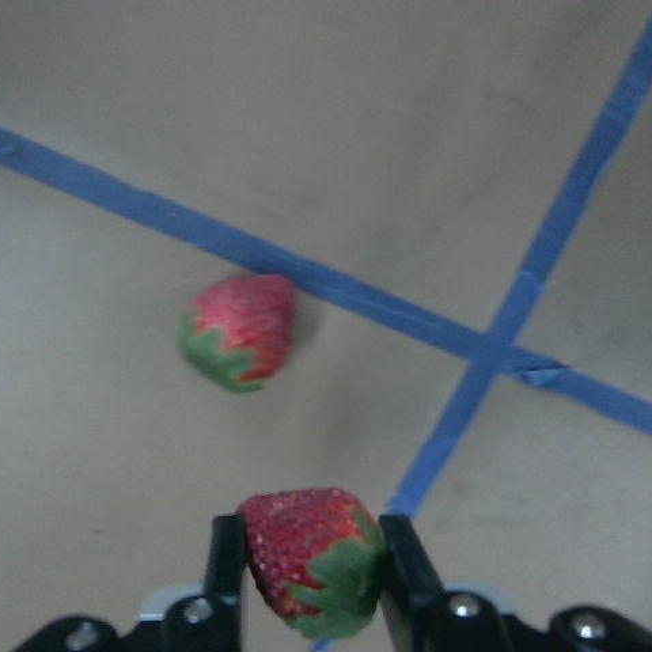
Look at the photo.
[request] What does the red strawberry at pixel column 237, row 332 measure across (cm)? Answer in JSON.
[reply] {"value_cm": 3.0}
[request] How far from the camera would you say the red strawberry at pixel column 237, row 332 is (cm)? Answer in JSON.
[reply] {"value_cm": 16.1}
